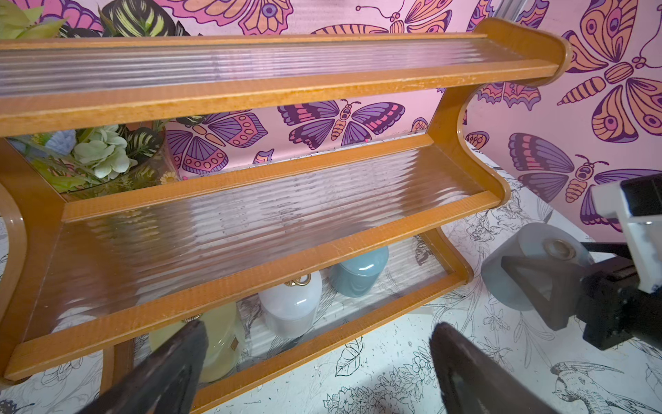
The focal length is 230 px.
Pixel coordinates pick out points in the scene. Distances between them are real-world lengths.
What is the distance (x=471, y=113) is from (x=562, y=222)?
1.205 feet

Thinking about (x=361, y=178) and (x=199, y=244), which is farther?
(x=361, y=178)

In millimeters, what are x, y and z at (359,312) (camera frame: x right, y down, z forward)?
(59, 154, 347)

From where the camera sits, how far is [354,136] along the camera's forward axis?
0.650 meters

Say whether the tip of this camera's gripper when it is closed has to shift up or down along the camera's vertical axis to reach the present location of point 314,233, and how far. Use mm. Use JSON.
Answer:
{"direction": "up", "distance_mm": 20}

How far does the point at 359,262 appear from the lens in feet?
0.966

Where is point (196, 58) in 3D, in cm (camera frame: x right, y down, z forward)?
(-8.5, -9.4, 16.0)

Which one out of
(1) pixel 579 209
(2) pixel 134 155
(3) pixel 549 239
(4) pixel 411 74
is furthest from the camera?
(1) pixel 579 209

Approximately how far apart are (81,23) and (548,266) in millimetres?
631

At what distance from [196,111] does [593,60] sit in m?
0.743

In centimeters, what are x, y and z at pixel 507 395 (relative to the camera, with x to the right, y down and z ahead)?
(5.0, 4.8, 6.1)

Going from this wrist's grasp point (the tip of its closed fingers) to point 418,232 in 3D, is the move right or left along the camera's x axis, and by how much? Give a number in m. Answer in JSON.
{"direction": "right", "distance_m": 0.109}

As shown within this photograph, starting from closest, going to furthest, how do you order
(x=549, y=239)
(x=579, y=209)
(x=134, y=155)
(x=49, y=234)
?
(x=49, y=234)
(x=549, y=239)
(x=134, y=155)
(x=579, y=209)

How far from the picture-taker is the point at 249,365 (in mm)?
294

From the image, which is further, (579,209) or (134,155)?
(579,209)

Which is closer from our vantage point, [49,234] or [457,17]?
[49,234]

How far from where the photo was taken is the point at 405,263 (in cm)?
41.0

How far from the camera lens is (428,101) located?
0.684 m

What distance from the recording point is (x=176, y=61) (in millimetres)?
154

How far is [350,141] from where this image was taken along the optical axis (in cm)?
65.6

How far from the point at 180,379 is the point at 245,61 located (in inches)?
6.90

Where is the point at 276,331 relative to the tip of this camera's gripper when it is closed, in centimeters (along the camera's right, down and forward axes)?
(-5.7, 10.5, 20.5)

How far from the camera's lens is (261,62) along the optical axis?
0.168 m

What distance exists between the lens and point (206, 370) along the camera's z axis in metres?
0.235

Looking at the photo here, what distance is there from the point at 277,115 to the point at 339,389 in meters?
0.476

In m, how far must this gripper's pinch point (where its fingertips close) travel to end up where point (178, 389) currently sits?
0.052

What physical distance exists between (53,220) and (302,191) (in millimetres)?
238
